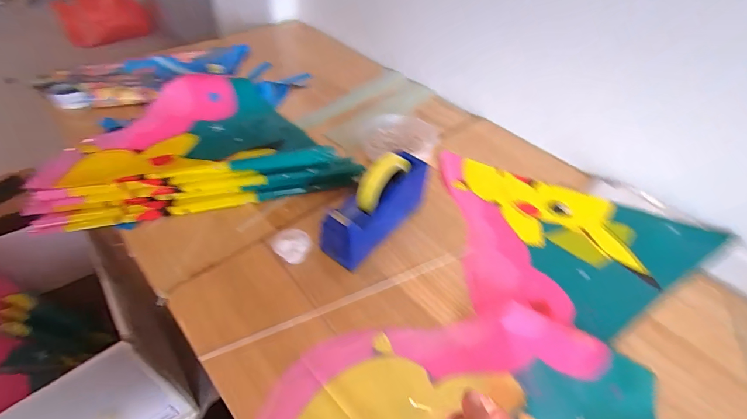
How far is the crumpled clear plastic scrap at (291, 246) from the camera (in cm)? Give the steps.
Edges: (270, 244), (312, 244)
Actual size ~ 6.5 cm
Apparent size = 312 - 270 = 42 px
Focal length ~ 350 px
Depth = focal length * actual size / apparent size = 350 * 6.5 / 42 = 54.2 cm
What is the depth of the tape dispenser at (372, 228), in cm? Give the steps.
Edges: (327, 255), (424, 161)
Actual size ~ 21.1 cm
Apparent size = sqrt((424 - 327)**2 + (255 - 161)**2) = 135 px
Depth = focal length * actual size / apparent size = 350 * 21.1 / 135 = 54.7 cm
